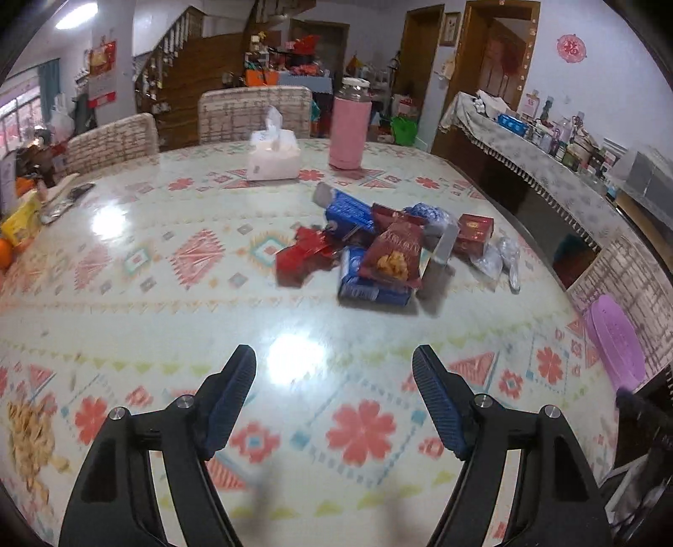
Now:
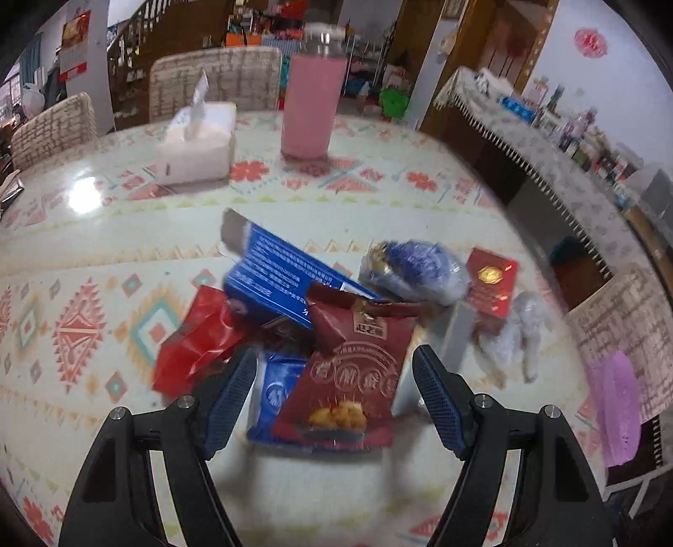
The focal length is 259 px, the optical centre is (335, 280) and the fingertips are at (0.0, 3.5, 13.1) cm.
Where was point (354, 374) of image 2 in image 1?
[398, 238]
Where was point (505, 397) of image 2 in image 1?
[496, 297]
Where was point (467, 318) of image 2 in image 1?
[453, 231]
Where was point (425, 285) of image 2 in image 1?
[430, 223]
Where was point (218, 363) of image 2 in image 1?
[317, 257]
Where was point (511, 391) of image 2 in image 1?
[500, 295]
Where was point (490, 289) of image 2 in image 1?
[473, 231]
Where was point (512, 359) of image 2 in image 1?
[498, 275]
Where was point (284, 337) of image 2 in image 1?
[354, 244]
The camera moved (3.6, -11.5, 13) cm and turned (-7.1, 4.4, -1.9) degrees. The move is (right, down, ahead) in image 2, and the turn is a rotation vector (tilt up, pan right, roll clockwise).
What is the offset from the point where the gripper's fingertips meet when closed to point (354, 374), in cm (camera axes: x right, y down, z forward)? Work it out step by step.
In image 1: (398, 238)
Lens distortion: small
With the camera's turn undone = (398, 238) rotated by (7.1, -4.4, 1.9) degrees = (381, 207)
Parallax in y = 207 − 374 = -167 px
Pixels from centre = 207 − 280 = -73 px
Depth = (focal length × move down − pixels from centre × move ahead) ÷ parallax = (259 × (-11.5) − (-73) × 13) ÷ (-167) = (-2978.5 − (-949)) ÷ (-167) = -2029.5 ÷ (-167) = 12.2 cm
Right of the camera ≈ 0.9 cm
Down from the camera ≈ 4.7 cm
Offset = (right, down, depth) − fingertips = (0.9, 4.7, 12.2) − (0.0, 3.5, 13.1) = (0.9, 1.2, -0.9) cm
Between the fingers? yes
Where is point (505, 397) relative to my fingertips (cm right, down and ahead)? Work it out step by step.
In image 1: (496, 297)
Lens distortion: too large to triangulate
Depth ≈ 18.0 cm
Right of the camera ≈ 15.5 cm
Down from the camera ≈ 10.6 cm
Offset = (right, down, depth) − fingertips = (15.5, 10.6, 18.0) − (0.0, 3.5, 13.1) = (15.5, 7.1, 4.9) cm
Between the fingers? no
